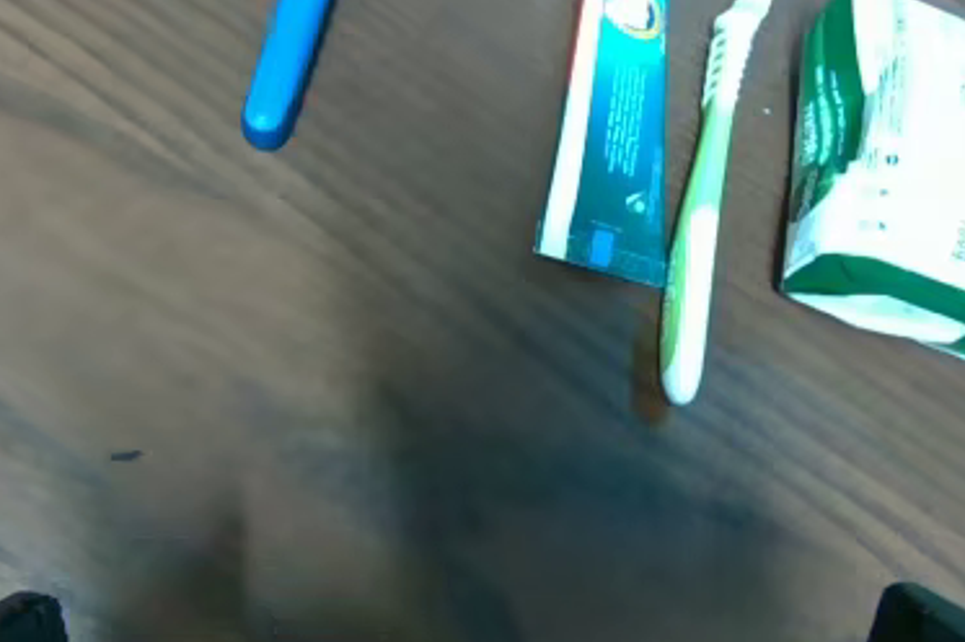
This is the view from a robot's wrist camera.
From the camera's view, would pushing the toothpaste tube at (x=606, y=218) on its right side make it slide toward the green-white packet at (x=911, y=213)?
no
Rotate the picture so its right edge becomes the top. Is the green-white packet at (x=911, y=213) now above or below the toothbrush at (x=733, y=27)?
above
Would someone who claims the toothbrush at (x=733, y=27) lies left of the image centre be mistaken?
yes
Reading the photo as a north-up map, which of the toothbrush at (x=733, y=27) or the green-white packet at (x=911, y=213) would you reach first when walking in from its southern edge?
the green-white packet
